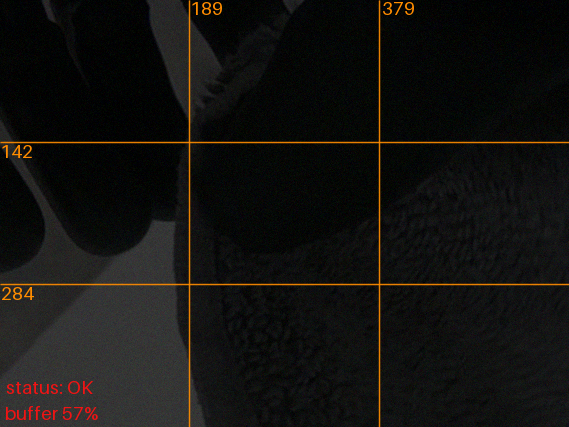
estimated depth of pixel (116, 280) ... 0.645 m
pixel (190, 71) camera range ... 0.752 m
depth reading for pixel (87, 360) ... 0.542 m
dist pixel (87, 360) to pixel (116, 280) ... 0.116 m
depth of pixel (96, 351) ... 0.544 m
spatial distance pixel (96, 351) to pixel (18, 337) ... 0.135 m
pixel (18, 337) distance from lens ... 0.632 m
